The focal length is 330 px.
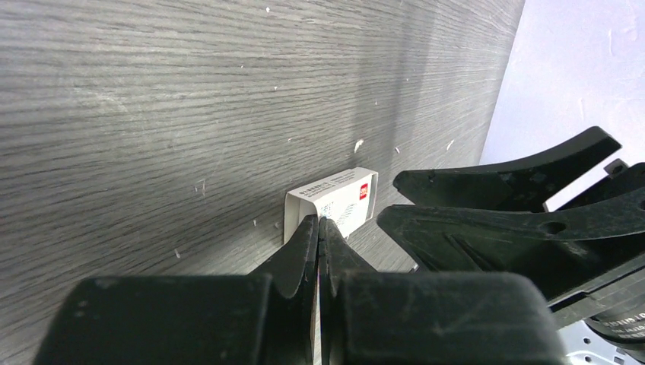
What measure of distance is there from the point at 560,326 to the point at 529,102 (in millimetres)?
547

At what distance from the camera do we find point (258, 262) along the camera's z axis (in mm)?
144

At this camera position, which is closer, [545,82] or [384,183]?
[384,183]

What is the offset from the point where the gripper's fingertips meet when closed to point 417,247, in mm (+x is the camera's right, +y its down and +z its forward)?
(54, 16, 25)

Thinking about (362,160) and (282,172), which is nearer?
(282,172)

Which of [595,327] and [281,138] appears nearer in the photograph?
[281,138]

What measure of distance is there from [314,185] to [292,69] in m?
0.055

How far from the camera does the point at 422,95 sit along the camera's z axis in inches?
10.12

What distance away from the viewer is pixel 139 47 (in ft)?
0.261

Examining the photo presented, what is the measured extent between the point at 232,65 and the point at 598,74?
65.7 centimetres

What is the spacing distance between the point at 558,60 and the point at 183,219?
667 mm

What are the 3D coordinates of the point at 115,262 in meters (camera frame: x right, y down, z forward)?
(-0.057, 0.022, 0.090)

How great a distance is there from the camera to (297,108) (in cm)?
13.6

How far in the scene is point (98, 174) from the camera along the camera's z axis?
8.0 cm

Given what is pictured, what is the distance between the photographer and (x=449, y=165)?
413 millimetres

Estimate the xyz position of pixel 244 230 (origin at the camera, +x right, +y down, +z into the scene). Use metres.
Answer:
(-0.031, 0.019, 0.130)

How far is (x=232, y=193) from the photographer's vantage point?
0.391 ft

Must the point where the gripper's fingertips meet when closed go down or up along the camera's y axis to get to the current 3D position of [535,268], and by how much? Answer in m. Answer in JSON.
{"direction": "down", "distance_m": 0.020}

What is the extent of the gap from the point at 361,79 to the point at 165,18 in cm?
10.9

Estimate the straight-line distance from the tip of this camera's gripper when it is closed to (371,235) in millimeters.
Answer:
113

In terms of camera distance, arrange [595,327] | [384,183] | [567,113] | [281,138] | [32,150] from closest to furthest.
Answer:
[32,150] → [281,138] → [595,327] → [384,183] → [567,113]

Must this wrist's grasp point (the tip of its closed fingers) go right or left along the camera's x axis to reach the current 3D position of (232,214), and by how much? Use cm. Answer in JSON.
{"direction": "left", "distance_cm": 3.0}

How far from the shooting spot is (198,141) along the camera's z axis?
101 millimetres

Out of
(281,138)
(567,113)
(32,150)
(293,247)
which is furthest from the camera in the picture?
(567,113)

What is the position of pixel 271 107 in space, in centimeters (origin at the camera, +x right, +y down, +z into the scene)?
(-1.9, -2.8, 12.3)

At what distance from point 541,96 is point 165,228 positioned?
2.195 feet

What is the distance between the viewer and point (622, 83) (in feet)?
1.700
